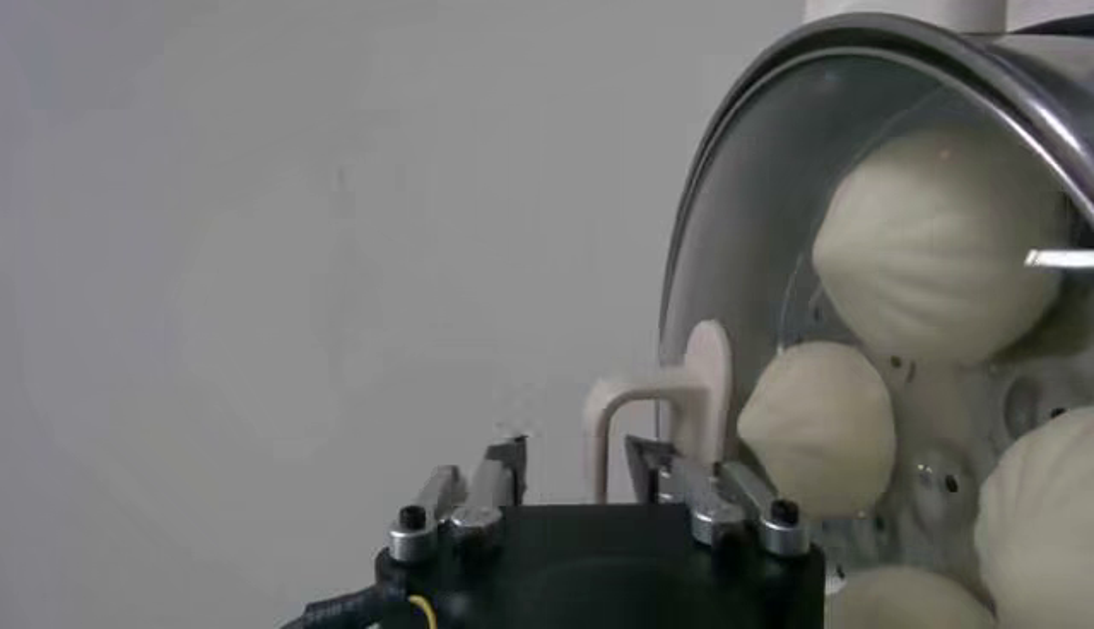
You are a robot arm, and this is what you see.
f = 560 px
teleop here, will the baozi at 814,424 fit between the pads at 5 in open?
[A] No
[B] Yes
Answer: B
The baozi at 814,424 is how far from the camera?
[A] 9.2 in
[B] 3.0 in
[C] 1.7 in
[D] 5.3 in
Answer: A
